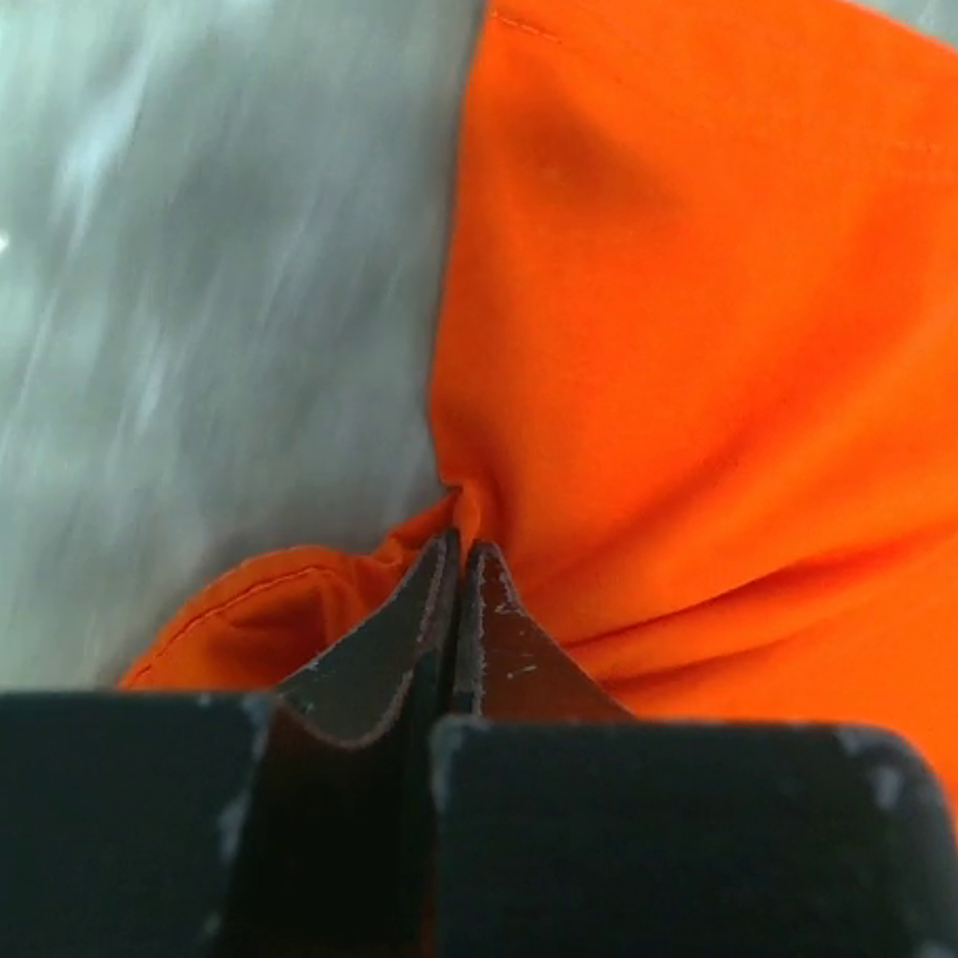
Query: What about the cloth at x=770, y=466, within 100 mm of the jaw tips?
A) Yes
B) No
Result: A)
